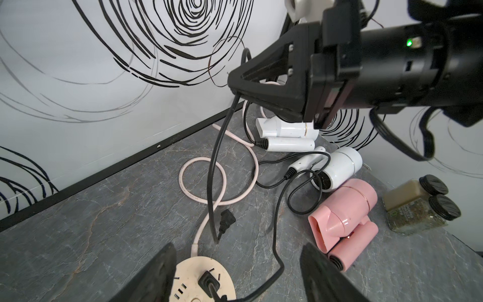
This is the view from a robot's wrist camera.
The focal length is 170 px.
move needed by the fingertips to reach the seated plug at (207, 280), gripper frame
Answer:
For the tool tip to get to the seated plug at (207, 280), move it 0.044m left, 0.162m down and 0.070m forward.
How far is the back white blow dryer at (284, 130) displaced sideways from the gripper fingers?
Answer:
I need to move sideways to line up with the back white blow dryer at (284, 130), and the move is 0.114m right.
Would the gripper still be short of the back white blow dryer at (284, 130) after advancing 0.26m in the direction it points?
Answer:
Yes.
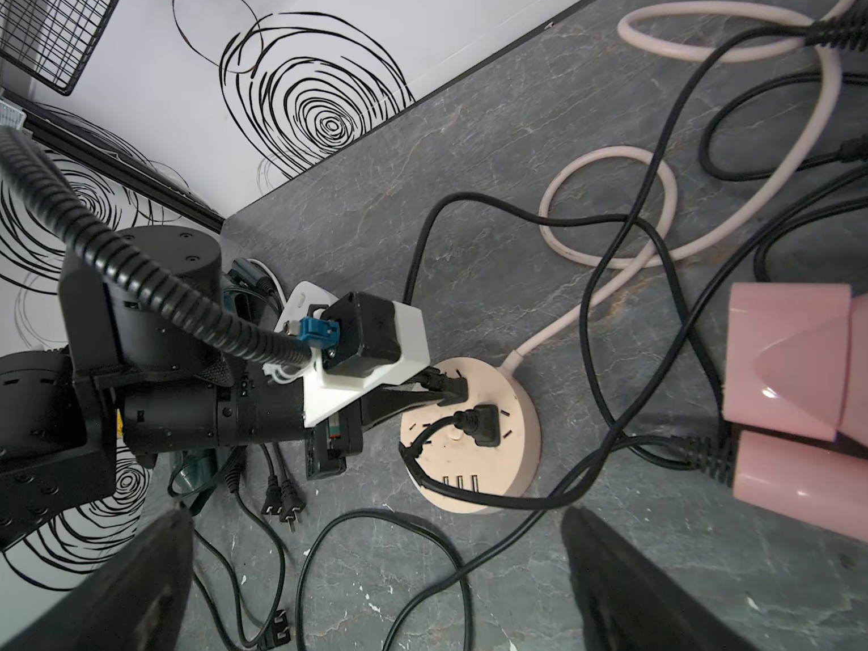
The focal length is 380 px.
move needed by the fingertips to reach the ribbed black hose at (104, 246), gripper frame
Answer:
For the tool tip to get to the ribbed black hose at (104, 246), move it 0.074m left, 0.057m up and 0.034m forward.
How far is the blue connector at (318, 328) displaced sideways from the gripper fingers?
Answer:
I need to move sideways to line up with the blue connector at (318, 328), and the move is 0.028m left.
Would the gripper still be short of the blue connector at (318, 328) after advancing 0.06m in the direction it points?
Answer:
Yes.
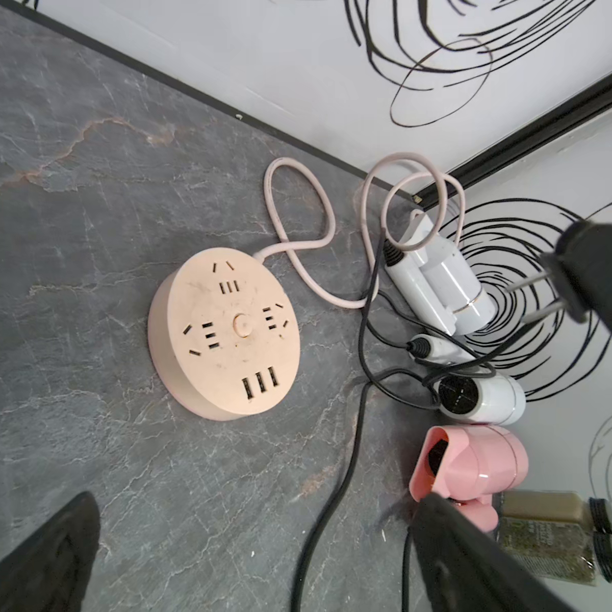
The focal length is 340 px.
move needed by the fingertips to reach the black plug, gripper frame
Answer:
For the tool tip to get to the black plug, move it 0.117m right, 0.036m up and 0.056m forward.
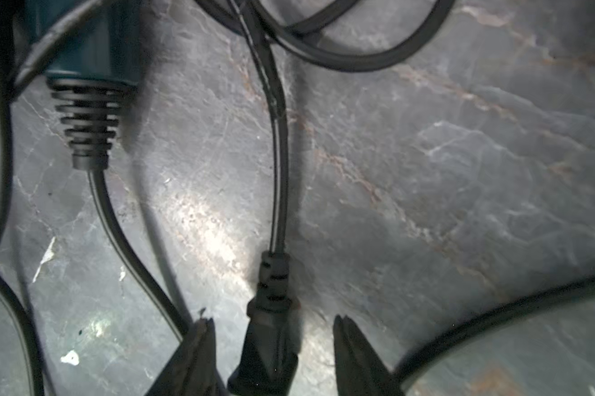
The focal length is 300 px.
move needed by the fingertips to reach the loose plug at (265, 364), gripper frame
Answer:
For the tool tip to get to the loose plug at (265, 364), move it 0.003m left, 0.007m down and 0.005m back.
